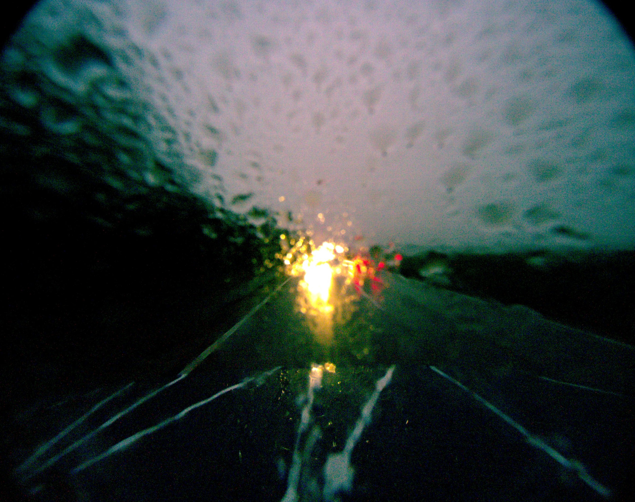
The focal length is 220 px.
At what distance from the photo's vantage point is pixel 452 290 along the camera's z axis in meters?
10.4

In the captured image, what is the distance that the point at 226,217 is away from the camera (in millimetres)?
20360

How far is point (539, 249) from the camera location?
1773 millimetres

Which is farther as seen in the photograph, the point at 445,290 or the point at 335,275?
the point at 335,275

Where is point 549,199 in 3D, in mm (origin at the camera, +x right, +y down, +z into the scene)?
(1832, -424, 1767)

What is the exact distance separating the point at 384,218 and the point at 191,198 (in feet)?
37.6

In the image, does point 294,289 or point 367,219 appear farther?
point 294,289

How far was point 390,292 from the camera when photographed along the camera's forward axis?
9.07 meters

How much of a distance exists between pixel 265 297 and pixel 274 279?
582 cm

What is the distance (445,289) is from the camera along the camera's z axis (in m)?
10.7

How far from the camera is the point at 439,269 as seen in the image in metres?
30.4

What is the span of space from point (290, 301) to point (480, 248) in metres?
6.17

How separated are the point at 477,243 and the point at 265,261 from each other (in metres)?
30.1

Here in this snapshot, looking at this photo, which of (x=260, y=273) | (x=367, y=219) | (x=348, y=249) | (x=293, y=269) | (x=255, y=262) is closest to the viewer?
(x=367, y=219)

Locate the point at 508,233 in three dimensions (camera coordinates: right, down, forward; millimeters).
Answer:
(1790, -189, 2100)

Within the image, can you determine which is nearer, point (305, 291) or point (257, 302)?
point (257, 302)

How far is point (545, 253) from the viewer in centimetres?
160

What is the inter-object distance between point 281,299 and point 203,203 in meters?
7.43

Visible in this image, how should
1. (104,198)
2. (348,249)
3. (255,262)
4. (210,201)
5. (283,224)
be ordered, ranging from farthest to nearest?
1. (283,224)
2. (255,262)
3. (210,201)
4. (104,198)
5. (348,249)

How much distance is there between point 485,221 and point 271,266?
29366mm

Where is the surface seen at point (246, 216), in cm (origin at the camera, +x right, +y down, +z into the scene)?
(-1010, -515, 3113)

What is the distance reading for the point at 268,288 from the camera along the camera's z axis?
1138cm

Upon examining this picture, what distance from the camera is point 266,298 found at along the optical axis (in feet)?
27.3
